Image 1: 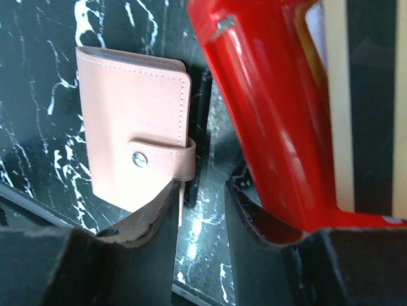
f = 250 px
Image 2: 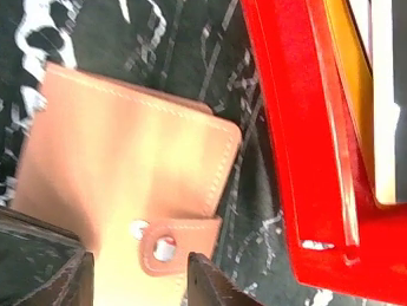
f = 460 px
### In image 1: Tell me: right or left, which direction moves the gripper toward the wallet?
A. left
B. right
A.

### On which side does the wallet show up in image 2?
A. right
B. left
B.

